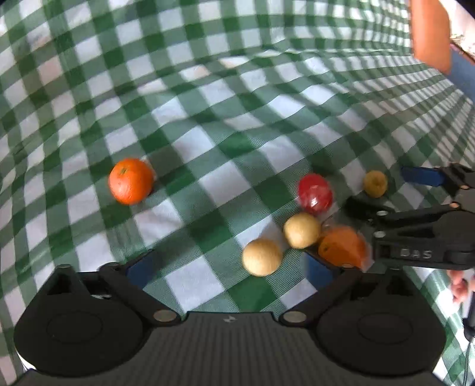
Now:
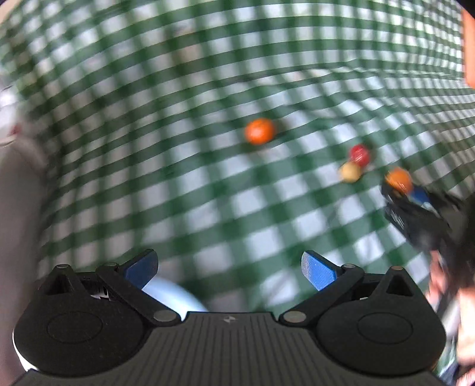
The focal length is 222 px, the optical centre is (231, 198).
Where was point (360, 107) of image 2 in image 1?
[301, 104]
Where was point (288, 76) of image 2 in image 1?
[187, 73]
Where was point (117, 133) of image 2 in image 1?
out of view
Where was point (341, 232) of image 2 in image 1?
hidden
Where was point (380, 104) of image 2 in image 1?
[330, 94]
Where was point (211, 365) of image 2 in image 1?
on the gripper
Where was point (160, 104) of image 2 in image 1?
[21, 152]
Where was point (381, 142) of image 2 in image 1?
[346, 156]
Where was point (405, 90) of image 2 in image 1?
[356, 72]
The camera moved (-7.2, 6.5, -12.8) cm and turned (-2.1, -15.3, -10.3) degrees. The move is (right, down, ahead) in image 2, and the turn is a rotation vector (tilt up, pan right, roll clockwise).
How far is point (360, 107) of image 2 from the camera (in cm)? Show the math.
In image 1: (301, 104)
Lens distortion: too large to triangulate
Estimated depth ≈ 32.3 cm
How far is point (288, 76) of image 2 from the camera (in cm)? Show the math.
In image 1: (187, 73)
Lens distortion: too large to triangulate
Estimated depth ≈ 37.7 cm
